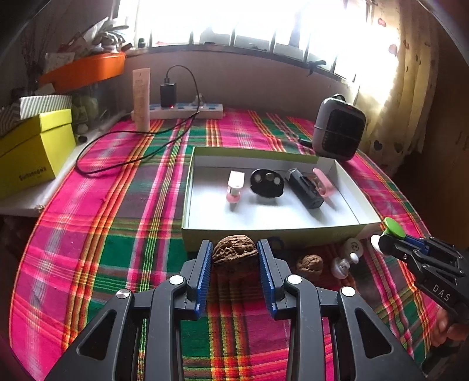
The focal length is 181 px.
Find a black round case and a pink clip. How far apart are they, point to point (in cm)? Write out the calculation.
Black round case: pixel (267, 183), depth ≈ 23.2 cm
Pink clip: pixel (235, 188), depth ≈ 20.3 cm
Difference in the image plane ≈ 4.3 cm
Depth difference = 23.2 - 20.3 = 2.9 cm
Straight-line distance = sqrt(difference in the image plane^2 + depth difference^2) = sqrt(4.3^2 + 2.9^2) = 5.2 cm
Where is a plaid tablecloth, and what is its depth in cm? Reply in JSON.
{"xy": [117, 235], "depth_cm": 16.5}
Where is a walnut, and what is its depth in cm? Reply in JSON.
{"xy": [235, 253], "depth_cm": 10.7}
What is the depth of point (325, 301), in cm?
6.4
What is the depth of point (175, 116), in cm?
42.0
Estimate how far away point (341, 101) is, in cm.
29.0
